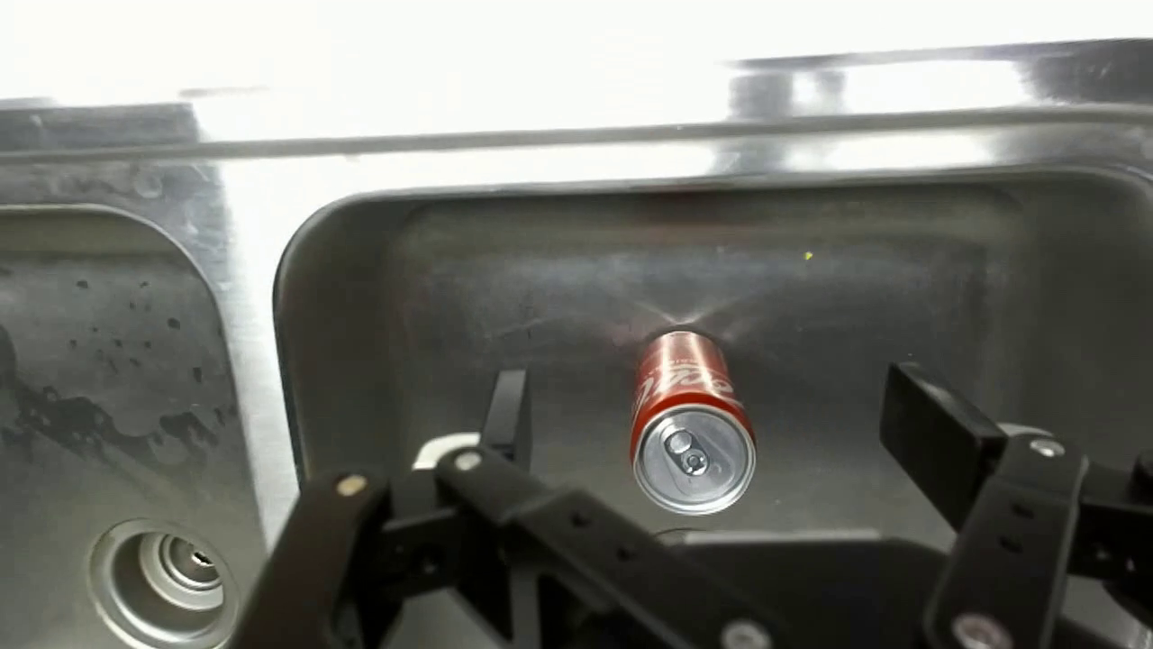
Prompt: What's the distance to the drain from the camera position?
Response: 481mm

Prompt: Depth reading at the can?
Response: 305mm

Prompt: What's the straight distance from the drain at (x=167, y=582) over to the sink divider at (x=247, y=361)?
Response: 314mm

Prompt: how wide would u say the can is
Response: 51mm

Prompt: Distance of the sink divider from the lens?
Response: 274mm

